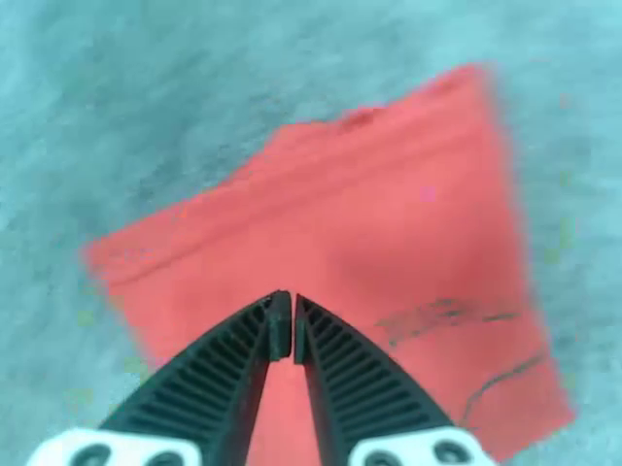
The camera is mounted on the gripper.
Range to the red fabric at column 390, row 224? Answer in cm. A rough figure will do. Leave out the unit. 17
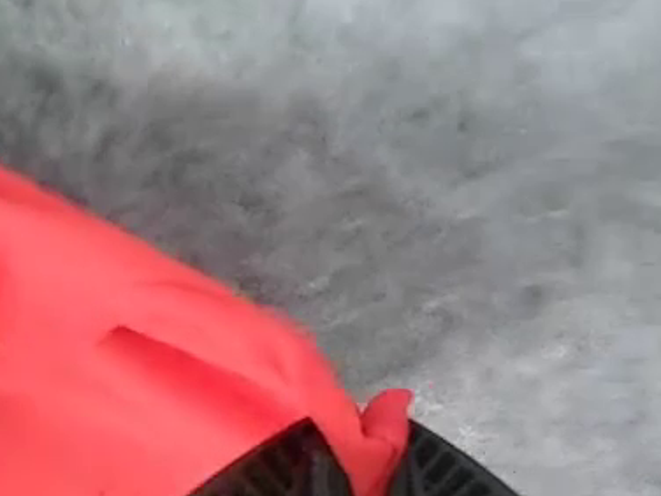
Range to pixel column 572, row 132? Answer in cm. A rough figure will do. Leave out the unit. 19
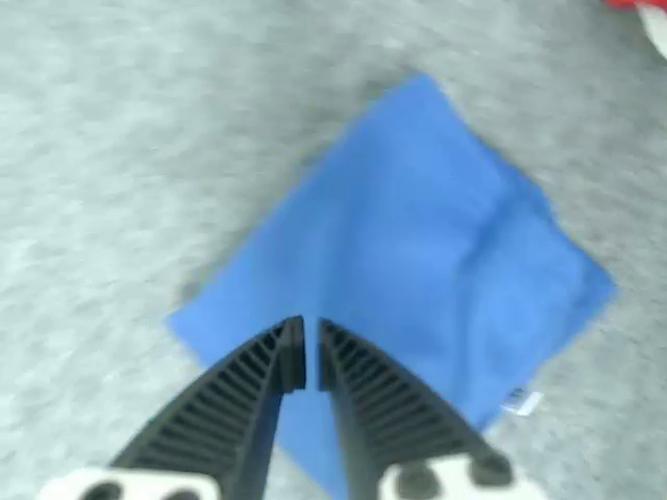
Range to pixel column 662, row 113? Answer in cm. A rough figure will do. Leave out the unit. 23
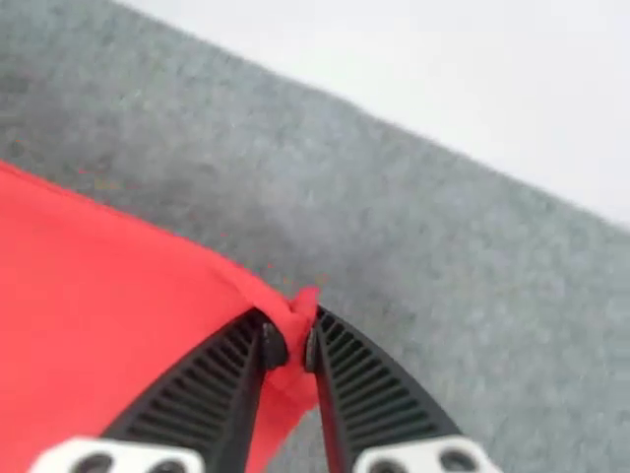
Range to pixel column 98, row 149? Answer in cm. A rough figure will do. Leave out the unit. 27
